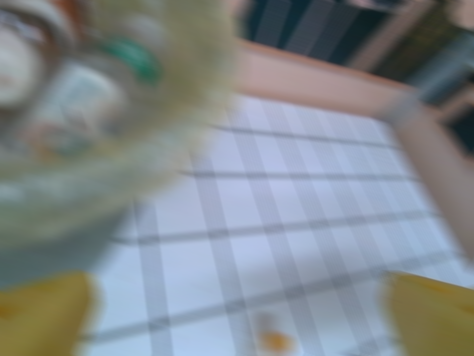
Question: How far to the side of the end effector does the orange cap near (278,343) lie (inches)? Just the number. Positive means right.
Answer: +1.8

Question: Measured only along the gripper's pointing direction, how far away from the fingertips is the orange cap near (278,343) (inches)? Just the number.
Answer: 5.8

